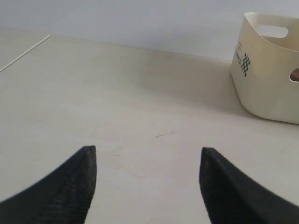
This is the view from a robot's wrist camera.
Q1. my fingertips and the tall oval cream plastic tub at (274, 80): how far apart? (Unit: cm) Digits only.
A1. 35.0

